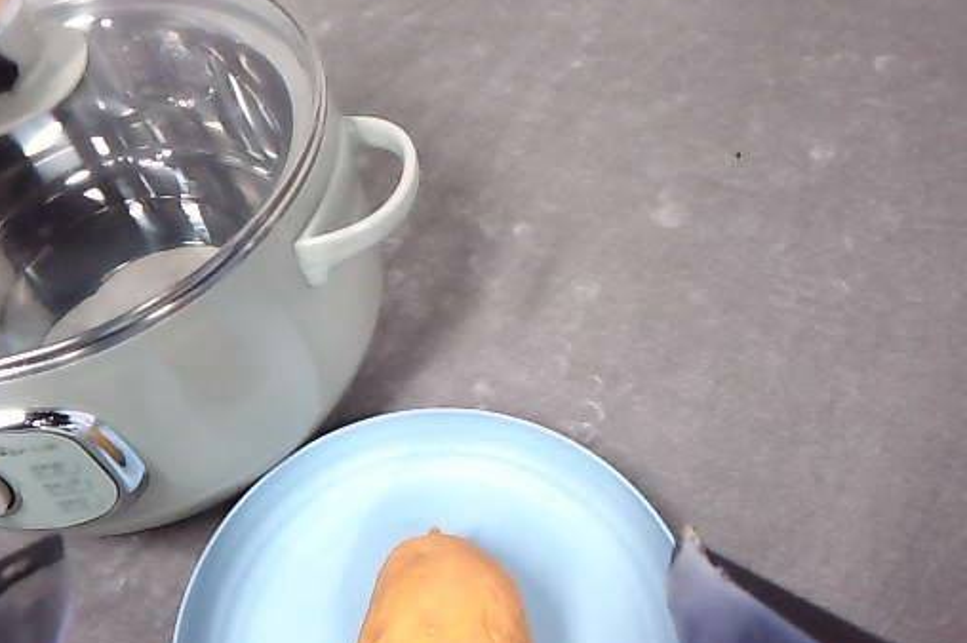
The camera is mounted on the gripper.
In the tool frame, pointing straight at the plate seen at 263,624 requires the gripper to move down.
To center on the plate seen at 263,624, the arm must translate left.
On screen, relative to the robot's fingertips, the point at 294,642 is lower.
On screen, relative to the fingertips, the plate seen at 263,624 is lower.
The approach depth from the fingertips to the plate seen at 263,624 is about 18.2 centimetres.
